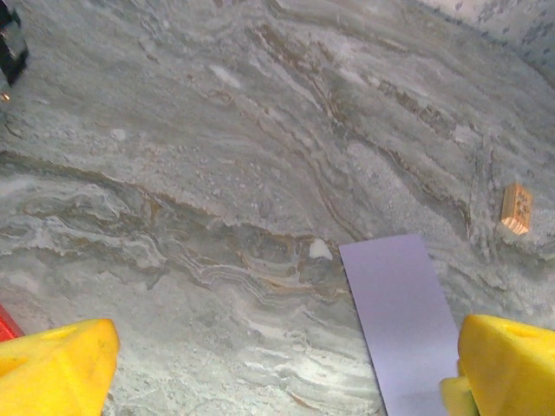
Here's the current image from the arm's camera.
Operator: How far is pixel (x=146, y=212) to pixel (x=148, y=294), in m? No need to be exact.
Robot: Approx. 0.06 metres.
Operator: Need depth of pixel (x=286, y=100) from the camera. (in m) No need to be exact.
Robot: Approx. 0.33 metres.
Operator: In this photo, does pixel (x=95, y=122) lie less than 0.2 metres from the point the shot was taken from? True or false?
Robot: False.
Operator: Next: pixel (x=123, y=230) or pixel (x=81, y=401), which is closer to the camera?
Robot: Pixel (x=81, y=401).
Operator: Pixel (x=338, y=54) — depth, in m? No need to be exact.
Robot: Approx. 0.40 metres.
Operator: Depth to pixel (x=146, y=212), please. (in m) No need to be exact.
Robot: Approx. 0.24 metres.
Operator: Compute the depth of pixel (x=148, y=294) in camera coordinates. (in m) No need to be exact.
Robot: Approx. 0.22 metres.
